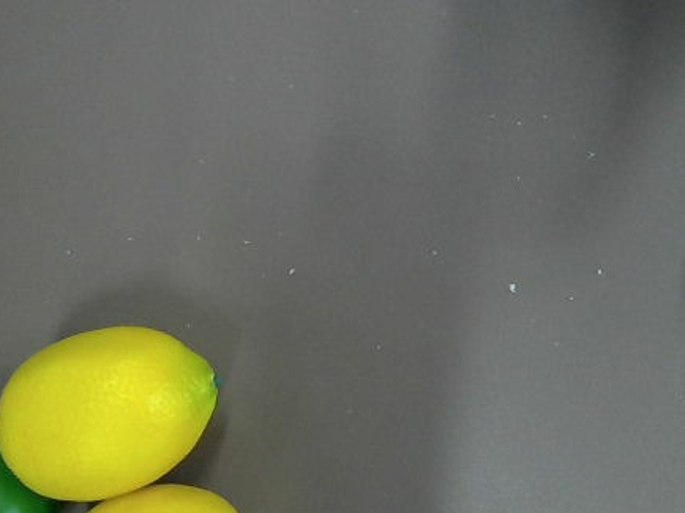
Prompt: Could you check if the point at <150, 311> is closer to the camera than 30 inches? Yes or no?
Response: yes

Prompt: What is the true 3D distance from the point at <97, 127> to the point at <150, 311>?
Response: 3.6 inches

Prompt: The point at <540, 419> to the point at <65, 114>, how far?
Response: 10.2 inches

